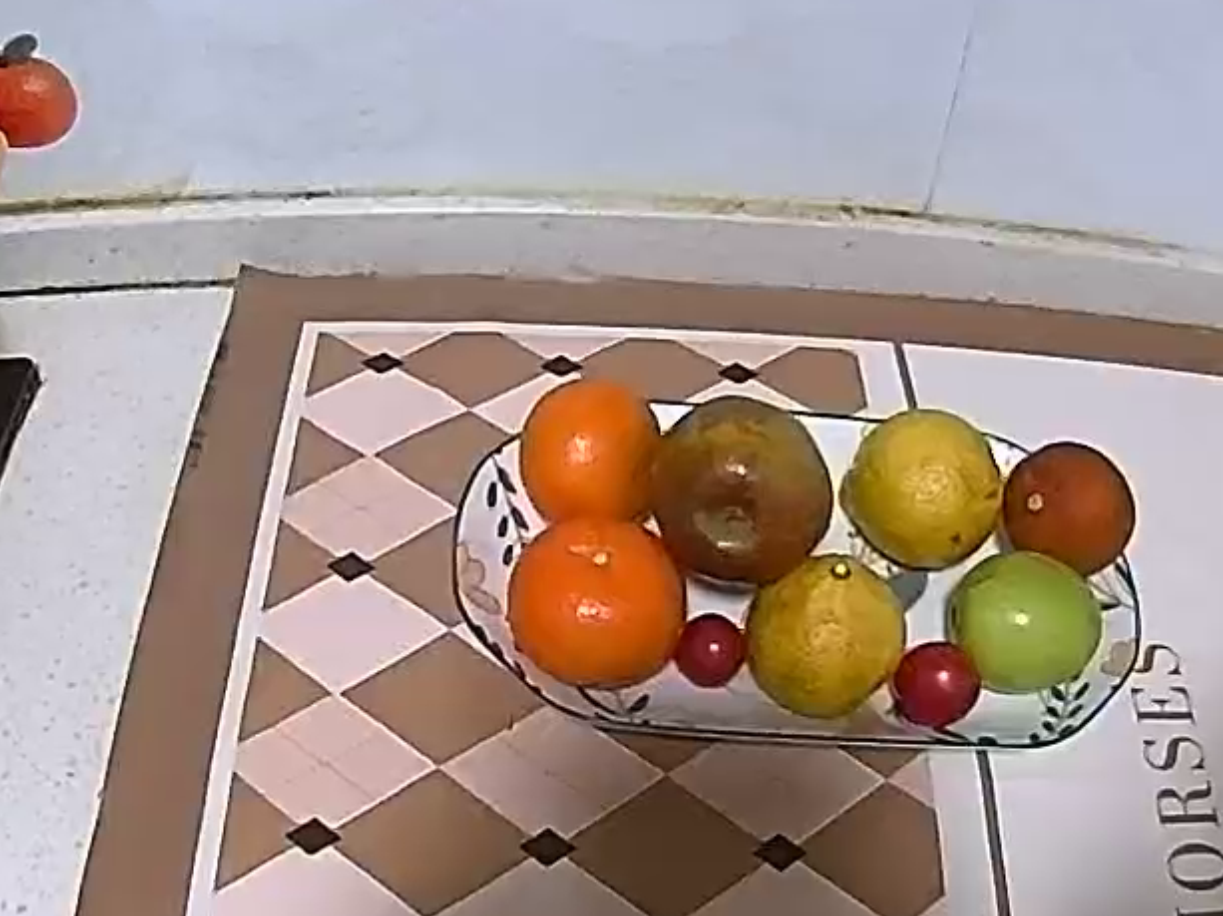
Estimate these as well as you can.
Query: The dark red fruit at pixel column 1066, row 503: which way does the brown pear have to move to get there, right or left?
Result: right
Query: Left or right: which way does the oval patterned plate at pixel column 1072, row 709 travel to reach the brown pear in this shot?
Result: left
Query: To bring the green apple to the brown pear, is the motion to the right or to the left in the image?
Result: left
